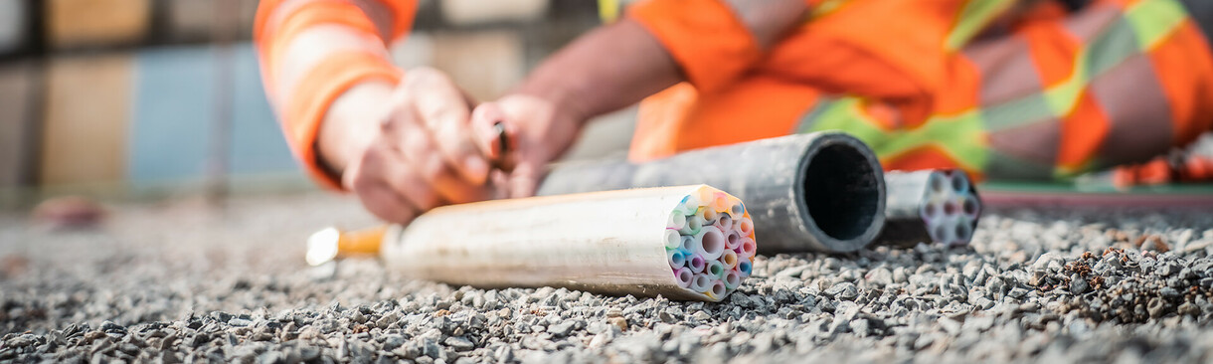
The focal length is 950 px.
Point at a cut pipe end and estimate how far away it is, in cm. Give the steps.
Position in the image: (842, 193)
Endpoints: (836, 133), (848, 252)
Apparent size = √((848 - 836)² + (252 - 133)²) = 120 px
Real size ≈ 6.7 cm
Distance from the camera = focal length · real size / apparent size = 950 · 6.7 / 120 = 53.0 cm
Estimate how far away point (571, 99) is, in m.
0.700
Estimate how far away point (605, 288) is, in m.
0.494
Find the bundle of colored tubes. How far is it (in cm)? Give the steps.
Position in the image: (588, 243)
Endpoints: (380, 250), (751, 243)
Apparent size = √((751 - 380)² + (250 - 243)²) = 371 px
Real size ≈ 18.8 cm
Distance from the camera = focal length · real size / apparent size = 950 · 18.8 / 371 = 48.1 cm
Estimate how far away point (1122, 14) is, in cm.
79.8
